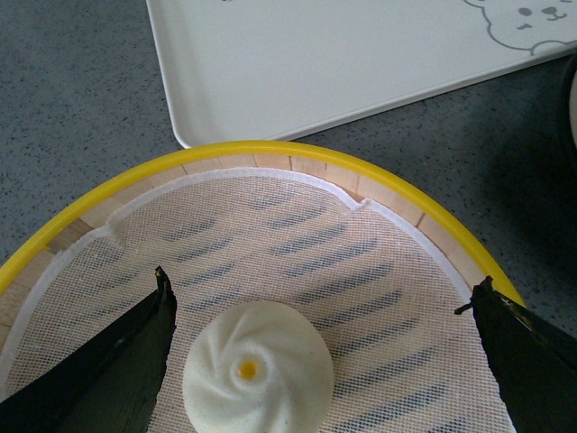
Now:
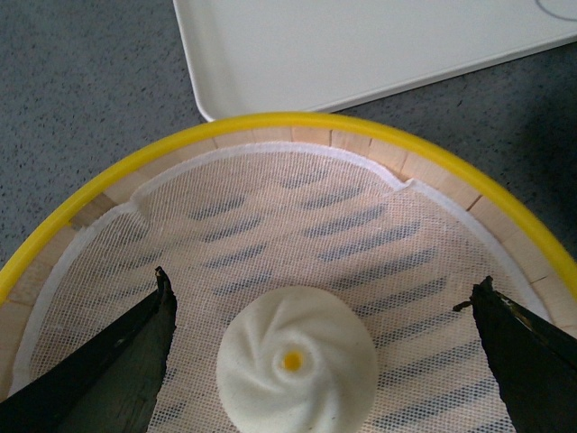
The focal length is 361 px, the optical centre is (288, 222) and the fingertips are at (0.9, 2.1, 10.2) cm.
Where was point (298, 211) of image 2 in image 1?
[265, 231]
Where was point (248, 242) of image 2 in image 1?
[217, 261]
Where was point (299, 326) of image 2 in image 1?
[256, 337]
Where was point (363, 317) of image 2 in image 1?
[324, 328]
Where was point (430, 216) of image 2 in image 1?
[385, 233]
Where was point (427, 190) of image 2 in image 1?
[381, 209]
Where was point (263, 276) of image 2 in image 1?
[231, 293]
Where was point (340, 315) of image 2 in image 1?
[297, 326]
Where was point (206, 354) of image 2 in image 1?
[177, 368]
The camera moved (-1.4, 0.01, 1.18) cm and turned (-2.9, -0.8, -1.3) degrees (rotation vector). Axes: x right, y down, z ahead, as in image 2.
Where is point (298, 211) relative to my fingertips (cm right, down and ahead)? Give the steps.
In image 1: (265, 231)
Lens distortion: small
Corrected for the turn = (265, 231) rotated by (2.9, 0.8, 1.3) degrees = (270, 212)
Parallax in x = 270 - 298 = -28 px
Pixels from centre = 270 - 288 = -18 px
Depth = (focal length · move right - pixels from centre · move ahead) / parallax = (361 · (-1.4) - (-18) · 1.18) / (-28) = (-505.4 - (-21.24)) / (-28) = -484.16 / (-28) = 17.3 cm
Right of the camera = (x - centre x) · depth / focal length = (298 - 288) · 17.3 / 361 = 0.5 cm
Down from the camera = (y - centre y) · depth / focal length = (211 - 222) · 17.3 / 361 = -0.5 cm
From the fingertips = (right, down, depth) - fingertips = (0.5, -0.5, 17.3) - (0.9, 2.1, 10.2) = (-0.4, -2.6, 7.1) cm
Between the fingers? no
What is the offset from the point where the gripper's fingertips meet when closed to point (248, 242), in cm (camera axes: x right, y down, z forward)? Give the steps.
In image 1: (217, 261)
Lens distortion: small
Corrected for the turn = (217, 261) rotated by (2.9, 0.8, 1.3) degrees = (222, 241)
Parallax in x = 222 - 248 = -26 px
Pixels from centre = 222 - 288 = -66 px
Depth = (focal length · move right - pixels from centre · move ahead) / parallax = (361 · (-1.4) - (-66) · 1.18) / (-26) = (-505.4 - (-77.88)) / (-26) = -427.52 / (-26) = 16.4 cm
Right of the camera = (x - centre x) · depth / focal length = (248 - 288) · 16.4 / 361 = -1.8 cm
Down from the camera = (y - centre y) · depth / focal length = (242 - 222) · 16.4 / 361 = 0.9 cm
From the fingertips = (right, down, depth) - fingertips = (-1.8, 0.9, 16.4) - (0.9, 2.1, 10.2) = (-2.7, -1.2, 6.2) cm
Between the fingers? no
